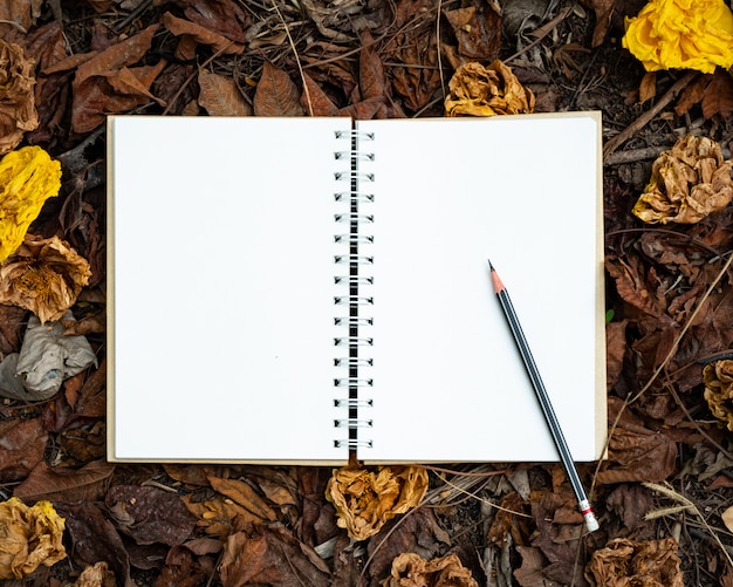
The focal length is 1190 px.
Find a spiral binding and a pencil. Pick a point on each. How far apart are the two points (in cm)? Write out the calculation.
Spiral binding: pixel (353, 288), depth: about 74.6 cm
Pencil: pixel (545, 401), depth: about 73.8 cm
Gap across the image: about 13.8 cm
Depth gap = 74.6 - 73.8 = 0.8 cm
Distance = sqrt(gap across the image^2 + depth gap^2) = sqrt(13.8^2 + 0.8^2) = 13.8 cm
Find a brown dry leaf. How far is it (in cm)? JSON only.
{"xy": [110, 77], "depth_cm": 73.9}
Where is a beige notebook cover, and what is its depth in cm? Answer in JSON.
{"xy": [354, 288], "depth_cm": 74.6}
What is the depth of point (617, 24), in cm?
74.6
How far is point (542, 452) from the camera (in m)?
0.742
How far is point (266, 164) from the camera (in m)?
0.747
